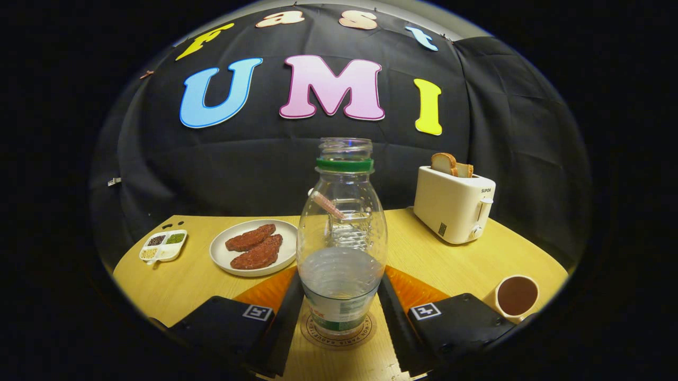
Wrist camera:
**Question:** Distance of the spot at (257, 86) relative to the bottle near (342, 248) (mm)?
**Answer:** Estimated: 574 mm.

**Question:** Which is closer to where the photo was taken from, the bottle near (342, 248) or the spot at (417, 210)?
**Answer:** The bottle near (342, 248) is nearer the lens.

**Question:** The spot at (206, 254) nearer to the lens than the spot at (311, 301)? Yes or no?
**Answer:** No.

